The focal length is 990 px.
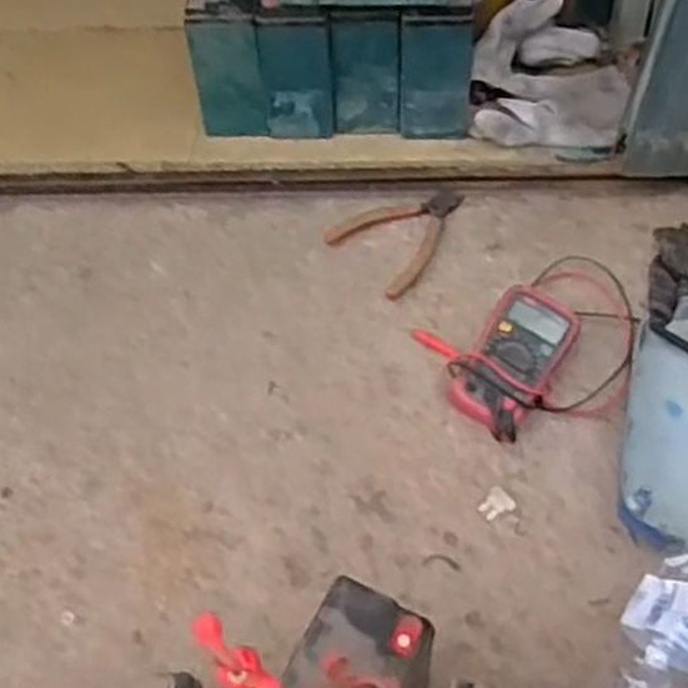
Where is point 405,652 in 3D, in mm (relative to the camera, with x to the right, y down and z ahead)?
(39, 197, 636)

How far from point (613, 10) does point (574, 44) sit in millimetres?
89

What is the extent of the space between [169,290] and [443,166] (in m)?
0.333

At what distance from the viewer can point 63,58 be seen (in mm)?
1287

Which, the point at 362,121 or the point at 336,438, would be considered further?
the point at 362,121

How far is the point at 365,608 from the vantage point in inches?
25.47

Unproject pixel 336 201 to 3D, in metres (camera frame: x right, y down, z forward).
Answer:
(-0.008, -0.154, 1.069)

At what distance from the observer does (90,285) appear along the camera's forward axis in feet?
3.384

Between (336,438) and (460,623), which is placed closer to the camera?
(460,623)

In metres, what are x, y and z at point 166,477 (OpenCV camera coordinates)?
(-0.162, 0.122, 0.908)

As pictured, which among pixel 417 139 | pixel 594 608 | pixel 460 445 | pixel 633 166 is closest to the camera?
pixel 594 608

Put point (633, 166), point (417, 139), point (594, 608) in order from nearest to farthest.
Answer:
point (594, 608) < point (633, 166) < point (417, 139)

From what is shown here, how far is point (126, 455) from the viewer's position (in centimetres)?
92.2

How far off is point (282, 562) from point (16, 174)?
0.573 m

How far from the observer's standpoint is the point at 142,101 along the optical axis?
3.925 ft

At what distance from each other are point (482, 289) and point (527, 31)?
0.360 meters

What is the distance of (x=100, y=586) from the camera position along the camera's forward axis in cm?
86.1

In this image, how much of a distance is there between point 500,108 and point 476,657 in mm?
598

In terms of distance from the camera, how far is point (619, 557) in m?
0.843

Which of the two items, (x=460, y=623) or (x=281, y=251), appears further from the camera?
(x=281, y=251)

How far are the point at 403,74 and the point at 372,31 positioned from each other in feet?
0.186

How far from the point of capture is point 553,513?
869 mm

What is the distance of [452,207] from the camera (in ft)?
3.417
